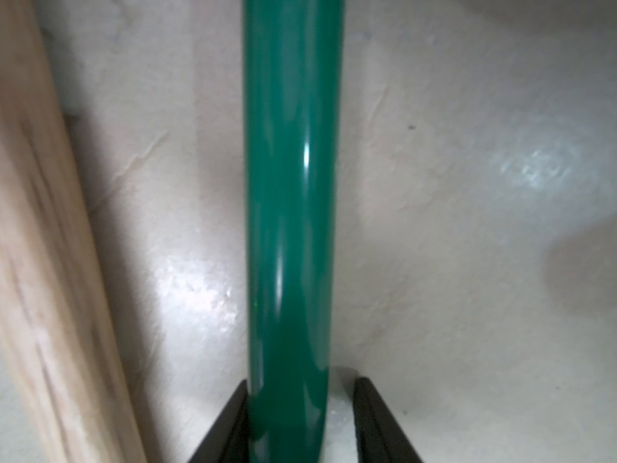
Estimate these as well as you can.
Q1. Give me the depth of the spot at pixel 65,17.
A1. 3.1 inches

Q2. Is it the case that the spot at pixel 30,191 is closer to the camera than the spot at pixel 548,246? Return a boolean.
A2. true

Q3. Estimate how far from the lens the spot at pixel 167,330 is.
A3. 3.8 inches

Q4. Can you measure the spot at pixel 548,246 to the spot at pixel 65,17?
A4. 6.2 inches

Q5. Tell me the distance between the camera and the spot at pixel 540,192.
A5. 3.5 inches

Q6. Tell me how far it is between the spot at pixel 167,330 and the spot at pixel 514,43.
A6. 5.3 inches

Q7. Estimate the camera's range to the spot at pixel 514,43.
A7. 3.2 inches

